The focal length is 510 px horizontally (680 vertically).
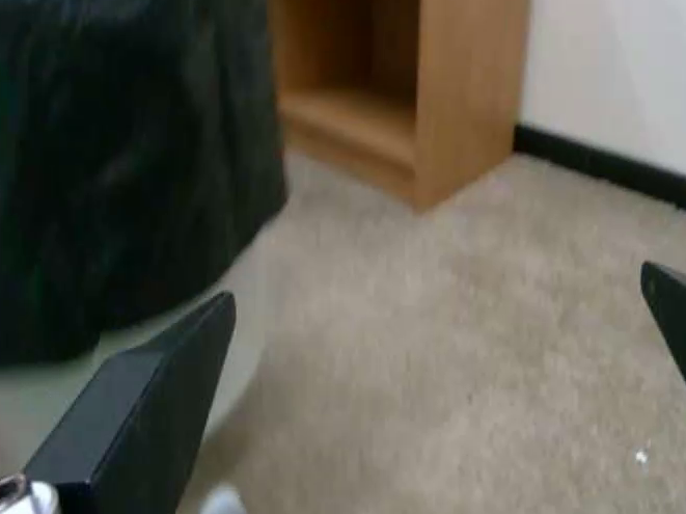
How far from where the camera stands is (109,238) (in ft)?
0.913

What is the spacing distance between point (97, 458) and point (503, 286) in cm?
63.8

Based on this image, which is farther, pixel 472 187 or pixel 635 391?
pixel 472 187

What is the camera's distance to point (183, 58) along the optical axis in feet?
0.878

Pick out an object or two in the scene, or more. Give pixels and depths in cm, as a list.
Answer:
- bin [78,125]: 25.2 cm

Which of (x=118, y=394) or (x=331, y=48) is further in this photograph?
(x=331, y=48)

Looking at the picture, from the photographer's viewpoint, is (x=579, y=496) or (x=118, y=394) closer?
(x=118, y=394)

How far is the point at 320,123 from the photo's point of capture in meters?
0.956

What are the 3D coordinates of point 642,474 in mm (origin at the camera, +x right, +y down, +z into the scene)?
(272, 148, 439)

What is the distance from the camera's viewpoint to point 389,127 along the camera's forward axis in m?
0.920

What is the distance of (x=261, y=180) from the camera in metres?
0.348

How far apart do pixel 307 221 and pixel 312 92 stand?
0.343 m

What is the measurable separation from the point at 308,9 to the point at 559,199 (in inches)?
22.30

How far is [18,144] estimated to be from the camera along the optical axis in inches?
9.55

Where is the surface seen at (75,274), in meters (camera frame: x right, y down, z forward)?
(-0.136, 0.006, 0.277)

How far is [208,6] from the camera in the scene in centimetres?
28.1

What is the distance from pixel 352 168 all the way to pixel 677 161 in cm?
56.3

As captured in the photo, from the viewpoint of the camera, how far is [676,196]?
818 mm
